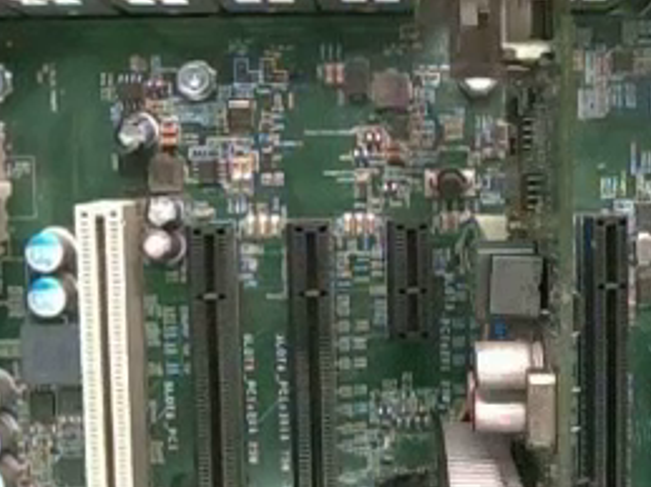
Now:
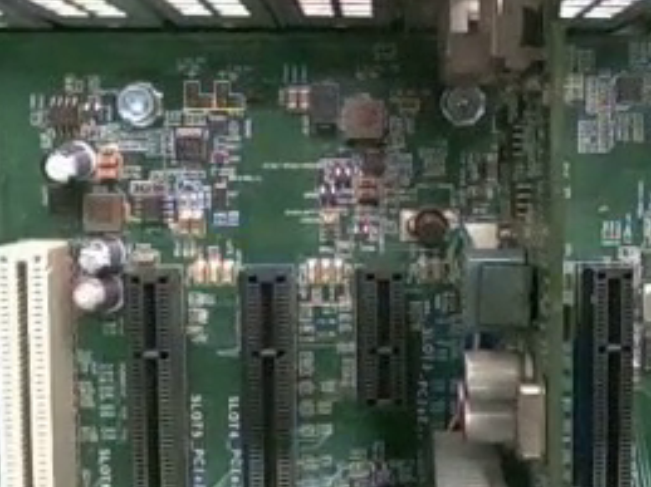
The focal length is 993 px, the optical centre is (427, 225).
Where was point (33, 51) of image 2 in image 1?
[102, 35]
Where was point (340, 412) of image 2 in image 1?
[373, 347]
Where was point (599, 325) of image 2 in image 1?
[598, 266]
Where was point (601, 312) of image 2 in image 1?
[600, 255]
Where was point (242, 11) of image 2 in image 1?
out of view
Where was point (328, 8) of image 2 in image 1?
out of view
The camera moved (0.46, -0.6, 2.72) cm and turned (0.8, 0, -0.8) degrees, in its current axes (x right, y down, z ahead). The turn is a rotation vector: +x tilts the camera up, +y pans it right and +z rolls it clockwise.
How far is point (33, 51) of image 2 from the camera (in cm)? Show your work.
Same point in image 1: (102, 35)
Lens distortion: small
With the camera's turn undone = (102, 35) rotated by (-0.8, 0, 0.8) degrees = (105, 45)
Parallax in x = 105 − 33 = 72 px
Pixels from centre = 105 − 427 = -322 px
Depth = (focal length × move right − pixels from centre × move ahead) ÷ parallax = (993 × 0.46 − (-322) × 2.72) ÷ 72 = (456.78 − (-875.84)) ÷ 72 = 1332.62 ÷ 72 = 18.5 cm
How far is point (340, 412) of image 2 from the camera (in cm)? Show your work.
Same point in image 1: (373, 347)
Lens distortion: small
With the camera's turn undone = (373, 347) rotated by (-0.8, 0, 0.8) degrees = (371, 360)
Parallax in y = 360 − 412 = -52 px
Pixels from centre = 360 − 225 = 135 px
Depth = (focal length × move down − pixels from centre × move ahead) ÷ parallax = (993 × (-0.6) − 135 × 2.72) ÷ (-52) = (-595.8 − 367.2) ÷ (-52) = -963 ÷ (-52) = 18.5 cm
